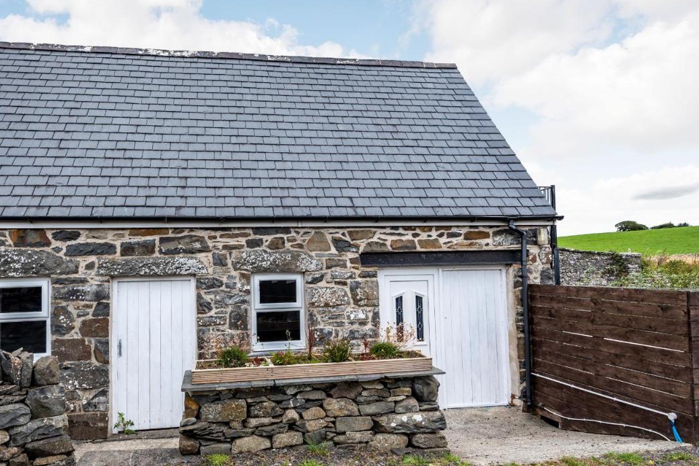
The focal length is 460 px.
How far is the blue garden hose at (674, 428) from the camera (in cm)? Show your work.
Edges: (671, 412), (679, 443)
Real size ≈ 36.4 cm
Size in the image = √((679 - 671)² + (443 - 412)²) = 32 px
Depth = focal length × real size / size in the image = 460 × 36.4 / 32 = 523.2 cm
